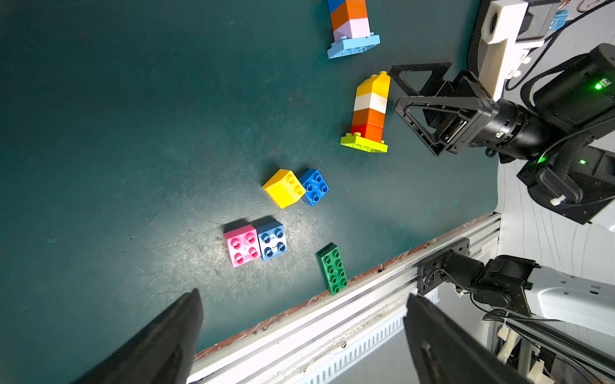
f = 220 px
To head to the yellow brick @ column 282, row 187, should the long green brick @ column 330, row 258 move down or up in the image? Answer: up
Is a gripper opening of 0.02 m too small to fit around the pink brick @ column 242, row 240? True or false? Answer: true
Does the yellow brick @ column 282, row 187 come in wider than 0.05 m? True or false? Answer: false
